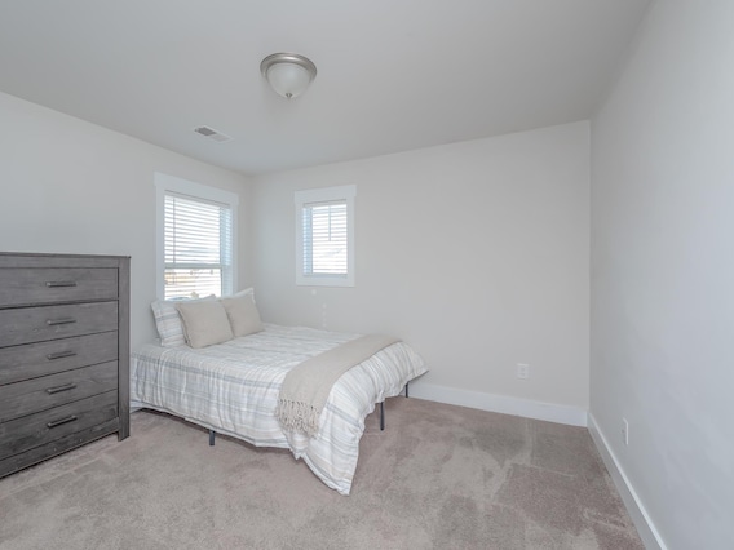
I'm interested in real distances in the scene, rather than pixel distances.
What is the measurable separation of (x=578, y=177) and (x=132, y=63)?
3.22 m

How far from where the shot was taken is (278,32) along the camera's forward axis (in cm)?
175

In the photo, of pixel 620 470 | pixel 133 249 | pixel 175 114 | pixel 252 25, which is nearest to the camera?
pixel 252 25

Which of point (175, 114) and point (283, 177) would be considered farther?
point (283, 177)

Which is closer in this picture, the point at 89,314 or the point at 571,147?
the point at 89,314

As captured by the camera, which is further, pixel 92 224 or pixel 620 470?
pixel 92 224

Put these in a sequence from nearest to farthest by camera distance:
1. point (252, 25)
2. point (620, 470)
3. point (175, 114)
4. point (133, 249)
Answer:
point (252, 25) → point (620, 470) → point (175, 114) → point (133, 249)

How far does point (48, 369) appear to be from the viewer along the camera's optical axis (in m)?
2.12

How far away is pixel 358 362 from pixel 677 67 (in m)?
2.21

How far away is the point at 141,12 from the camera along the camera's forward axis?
1571 millimetres

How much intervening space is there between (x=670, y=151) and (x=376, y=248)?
2.48m

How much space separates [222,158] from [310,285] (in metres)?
1.65

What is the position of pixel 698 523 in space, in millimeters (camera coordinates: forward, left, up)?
(1267, -1119, -844)

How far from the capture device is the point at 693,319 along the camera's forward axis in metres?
1.32

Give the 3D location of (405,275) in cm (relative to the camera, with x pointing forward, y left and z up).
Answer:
(358, -37, -1)

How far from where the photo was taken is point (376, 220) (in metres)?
3.70

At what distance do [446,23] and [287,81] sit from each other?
2.87 feet

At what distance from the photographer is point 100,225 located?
282 cm

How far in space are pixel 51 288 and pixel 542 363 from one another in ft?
12.0

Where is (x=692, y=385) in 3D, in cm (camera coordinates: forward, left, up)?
(133, -115, -39)

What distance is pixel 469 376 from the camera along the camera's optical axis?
335 cm

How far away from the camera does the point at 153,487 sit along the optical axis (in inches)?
78.5

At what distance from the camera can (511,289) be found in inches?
126
